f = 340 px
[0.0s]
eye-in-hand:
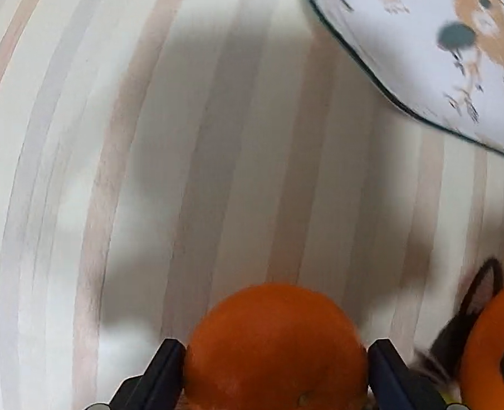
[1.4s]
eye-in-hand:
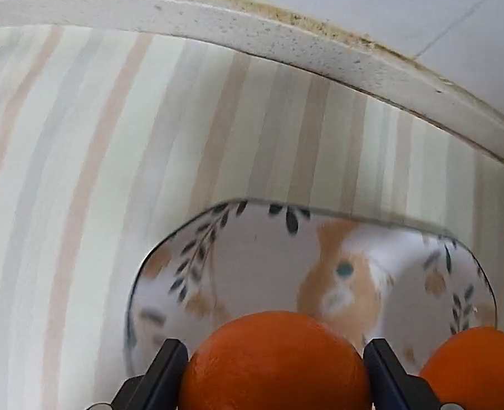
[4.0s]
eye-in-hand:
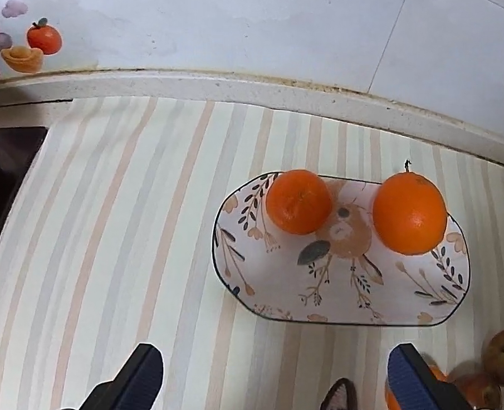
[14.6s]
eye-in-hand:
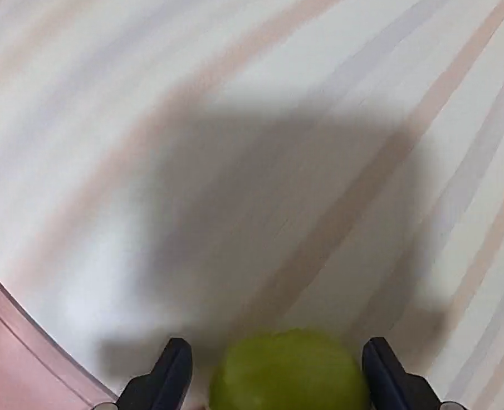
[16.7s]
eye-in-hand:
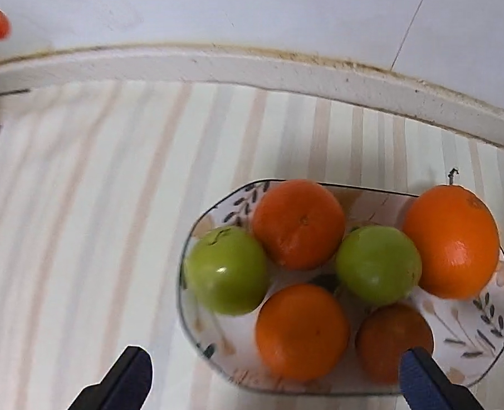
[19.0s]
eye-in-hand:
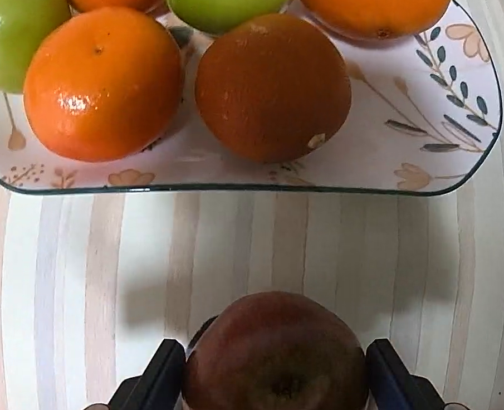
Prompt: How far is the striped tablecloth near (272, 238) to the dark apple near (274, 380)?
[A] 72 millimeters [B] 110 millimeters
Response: A

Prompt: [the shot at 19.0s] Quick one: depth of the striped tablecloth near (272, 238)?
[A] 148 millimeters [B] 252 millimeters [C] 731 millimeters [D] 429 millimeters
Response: A

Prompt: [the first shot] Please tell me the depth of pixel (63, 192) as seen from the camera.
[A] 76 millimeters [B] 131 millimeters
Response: B

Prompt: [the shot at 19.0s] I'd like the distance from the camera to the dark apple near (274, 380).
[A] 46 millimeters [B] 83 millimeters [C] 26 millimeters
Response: B

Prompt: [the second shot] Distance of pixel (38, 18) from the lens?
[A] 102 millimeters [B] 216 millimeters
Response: B

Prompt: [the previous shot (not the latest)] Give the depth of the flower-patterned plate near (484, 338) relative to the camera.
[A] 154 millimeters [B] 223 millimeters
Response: B

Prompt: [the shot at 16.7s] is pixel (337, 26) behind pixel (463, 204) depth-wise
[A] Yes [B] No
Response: A

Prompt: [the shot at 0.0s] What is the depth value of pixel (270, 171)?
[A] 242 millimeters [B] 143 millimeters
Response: B

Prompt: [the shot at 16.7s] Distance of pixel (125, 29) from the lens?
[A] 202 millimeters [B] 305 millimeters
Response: B

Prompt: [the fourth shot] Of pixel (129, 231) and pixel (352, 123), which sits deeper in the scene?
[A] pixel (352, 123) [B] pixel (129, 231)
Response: A

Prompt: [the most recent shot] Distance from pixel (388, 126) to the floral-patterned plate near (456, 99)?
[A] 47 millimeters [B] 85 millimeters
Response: A

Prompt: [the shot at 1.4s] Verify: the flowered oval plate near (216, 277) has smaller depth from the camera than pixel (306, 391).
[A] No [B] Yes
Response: A

